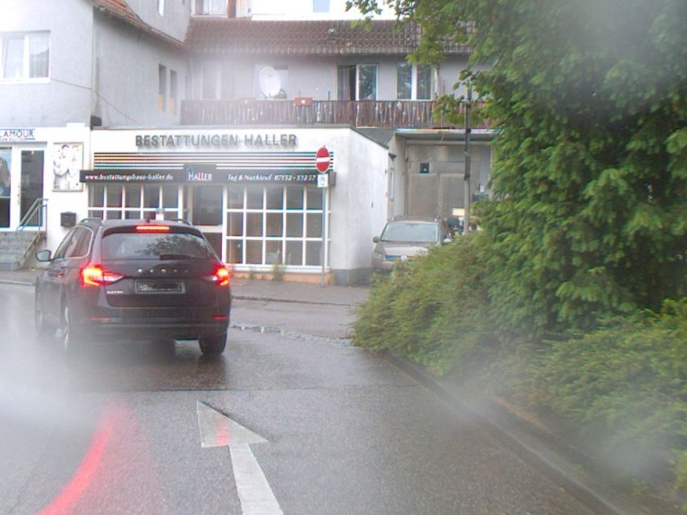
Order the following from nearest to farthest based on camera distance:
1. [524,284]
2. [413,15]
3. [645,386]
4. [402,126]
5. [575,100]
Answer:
[645,386], [575,100], [524,284], [413,15], [402,126]

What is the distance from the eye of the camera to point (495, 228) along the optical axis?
1023 centimetres

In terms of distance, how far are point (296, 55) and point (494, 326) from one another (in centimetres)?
3273

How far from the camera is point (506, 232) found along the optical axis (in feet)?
32.1

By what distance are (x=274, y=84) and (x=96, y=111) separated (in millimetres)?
9187

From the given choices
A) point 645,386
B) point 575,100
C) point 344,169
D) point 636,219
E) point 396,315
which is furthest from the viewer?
point 344,169

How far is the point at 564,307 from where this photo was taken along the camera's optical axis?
29.4ft

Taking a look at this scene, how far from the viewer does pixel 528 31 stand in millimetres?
8495

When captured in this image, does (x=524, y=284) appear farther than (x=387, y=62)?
No

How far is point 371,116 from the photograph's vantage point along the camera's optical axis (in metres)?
41.4

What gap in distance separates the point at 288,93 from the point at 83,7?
10687mm

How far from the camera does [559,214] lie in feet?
28.6

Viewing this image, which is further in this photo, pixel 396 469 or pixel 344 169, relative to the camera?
pixel 344 169

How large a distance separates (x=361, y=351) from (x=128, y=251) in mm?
3204

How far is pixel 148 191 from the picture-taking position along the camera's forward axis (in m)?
33.6

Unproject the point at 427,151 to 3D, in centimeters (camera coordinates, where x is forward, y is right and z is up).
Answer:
(4245, 280, 340)

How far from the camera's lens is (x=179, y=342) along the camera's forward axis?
12.9 m

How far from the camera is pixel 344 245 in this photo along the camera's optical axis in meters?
32.0

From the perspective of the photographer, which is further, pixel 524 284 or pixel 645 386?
pixel 524 284

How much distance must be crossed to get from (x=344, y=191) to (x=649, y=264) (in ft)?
75.6

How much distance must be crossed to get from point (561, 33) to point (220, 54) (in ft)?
113

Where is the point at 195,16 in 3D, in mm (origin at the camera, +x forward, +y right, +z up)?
(43436, -5120, 7982)

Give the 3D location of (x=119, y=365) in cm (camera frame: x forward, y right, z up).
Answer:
(1271, -228, -105)
